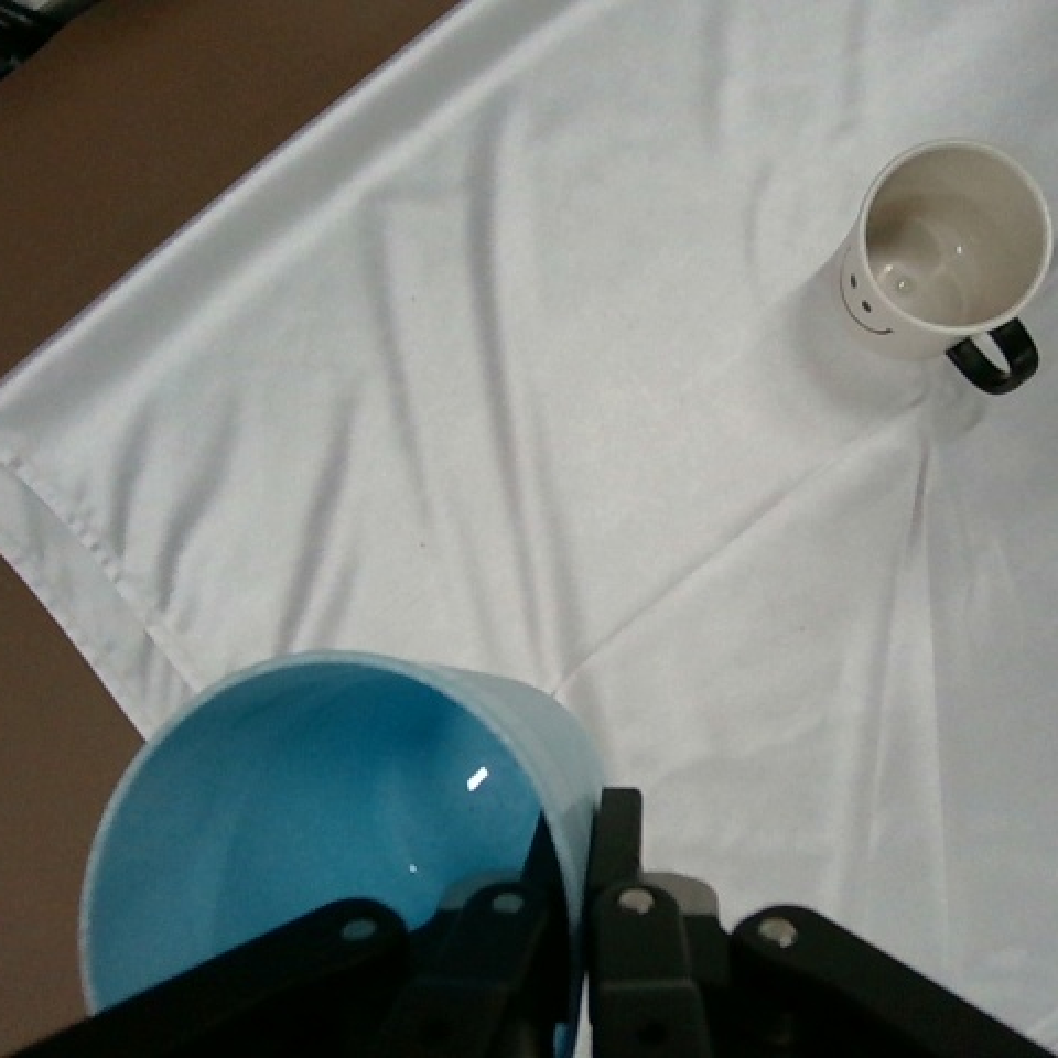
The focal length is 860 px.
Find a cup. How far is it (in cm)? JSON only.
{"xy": [944, 258], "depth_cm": 48.6}
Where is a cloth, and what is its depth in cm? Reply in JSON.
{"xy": [951, 666], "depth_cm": 49.6}
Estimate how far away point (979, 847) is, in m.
0.498
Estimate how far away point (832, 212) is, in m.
0.495
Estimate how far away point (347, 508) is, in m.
0.500
